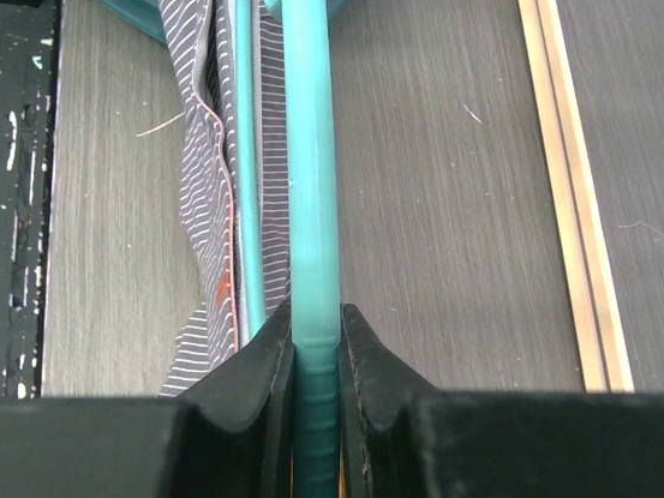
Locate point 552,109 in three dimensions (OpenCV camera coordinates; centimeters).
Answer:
(21.7, -13.7, 51.2)

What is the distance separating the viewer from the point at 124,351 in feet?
1.247

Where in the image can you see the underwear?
[197, 173]

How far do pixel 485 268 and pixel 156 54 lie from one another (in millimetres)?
346

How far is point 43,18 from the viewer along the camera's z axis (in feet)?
1.421

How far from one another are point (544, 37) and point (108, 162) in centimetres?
44.0

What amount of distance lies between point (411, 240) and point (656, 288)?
25.5 cm

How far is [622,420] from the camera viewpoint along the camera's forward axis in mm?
33

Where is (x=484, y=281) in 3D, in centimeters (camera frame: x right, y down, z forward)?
(13.6, 2.9, 46.5)

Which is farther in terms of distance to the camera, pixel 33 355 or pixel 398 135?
pixel 398 135

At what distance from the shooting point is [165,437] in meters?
0.037

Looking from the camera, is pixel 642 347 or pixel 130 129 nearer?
pixel 130 129

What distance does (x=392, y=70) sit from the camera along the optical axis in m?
0.503

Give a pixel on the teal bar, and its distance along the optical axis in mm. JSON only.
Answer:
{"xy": [307, 137], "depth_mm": 107}

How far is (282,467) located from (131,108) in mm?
406

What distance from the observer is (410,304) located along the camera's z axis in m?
0.442

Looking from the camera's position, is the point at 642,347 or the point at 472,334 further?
the point at 642,347

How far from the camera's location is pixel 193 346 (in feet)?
1.267

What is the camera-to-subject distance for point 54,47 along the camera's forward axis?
43.3 centimetres
